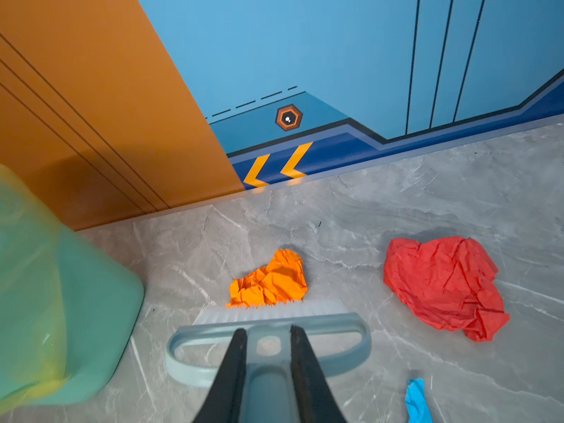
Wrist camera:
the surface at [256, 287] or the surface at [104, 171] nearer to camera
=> The surface at [256, 287].
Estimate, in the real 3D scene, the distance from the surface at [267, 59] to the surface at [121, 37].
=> 7.9 inches.
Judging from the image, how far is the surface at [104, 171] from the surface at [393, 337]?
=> 22.7 inches.
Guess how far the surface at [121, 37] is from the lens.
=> 12.0 inches.
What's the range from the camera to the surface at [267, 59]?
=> 13.0 inches.
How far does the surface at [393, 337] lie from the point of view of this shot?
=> 11.1 inches.
